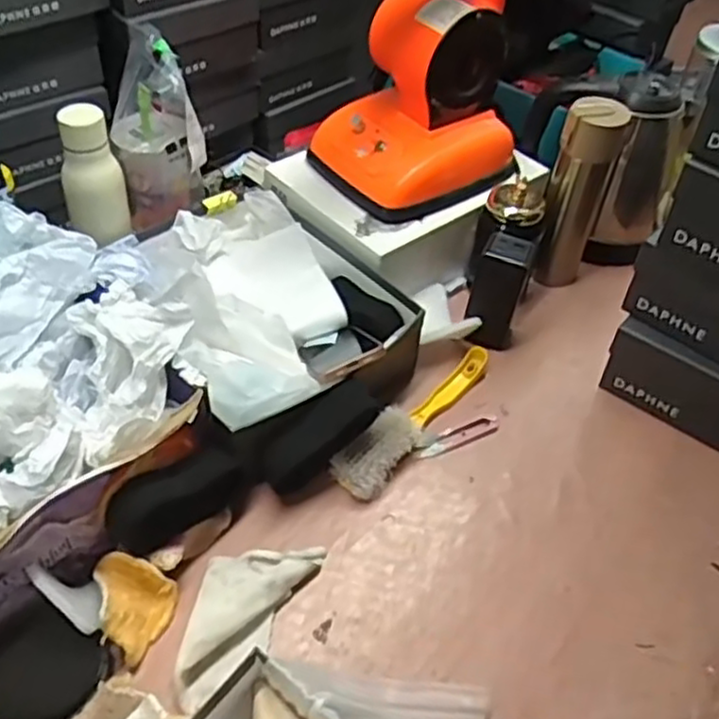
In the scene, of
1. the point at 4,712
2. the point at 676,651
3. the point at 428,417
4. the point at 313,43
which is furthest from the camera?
the point at 313,43

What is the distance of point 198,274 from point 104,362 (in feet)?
0.39

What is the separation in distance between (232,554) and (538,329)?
17.99 inches

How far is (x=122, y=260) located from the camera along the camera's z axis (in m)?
0.72

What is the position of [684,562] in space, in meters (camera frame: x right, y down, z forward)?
(0.303, 0.189, 0.724)

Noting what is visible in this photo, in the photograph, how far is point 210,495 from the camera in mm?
689

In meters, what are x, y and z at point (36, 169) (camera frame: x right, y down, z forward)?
(-0.396, -0.233, 0.915)

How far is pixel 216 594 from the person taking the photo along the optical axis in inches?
25.82

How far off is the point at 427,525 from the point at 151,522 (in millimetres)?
259

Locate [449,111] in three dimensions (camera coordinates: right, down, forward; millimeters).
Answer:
(106, -292, 887)

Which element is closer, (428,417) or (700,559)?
(700,559)

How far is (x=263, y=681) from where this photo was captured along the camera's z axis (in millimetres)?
583

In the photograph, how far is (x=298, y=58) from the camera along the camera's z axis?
1049mm

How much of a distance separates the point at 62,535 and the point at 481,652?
1.180ft

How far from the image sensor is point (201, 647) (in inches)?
24.74

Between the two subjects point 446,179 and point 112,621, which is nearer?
point 112,621

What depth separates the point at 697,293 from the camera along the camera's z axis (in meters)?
0.74

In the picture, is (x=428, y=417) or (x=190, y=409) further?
(x=428, y=417)

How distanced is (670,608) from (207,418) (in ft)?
1.46

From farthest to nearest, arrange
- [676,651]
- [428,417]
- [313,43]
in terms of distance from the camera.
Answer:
[313,43] > [428,417] > [676,651]

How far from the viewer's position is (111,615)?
613 mm

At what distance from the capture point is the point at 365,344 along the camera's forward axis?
2.667 feet

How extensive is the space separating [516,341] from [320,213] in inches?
10.94
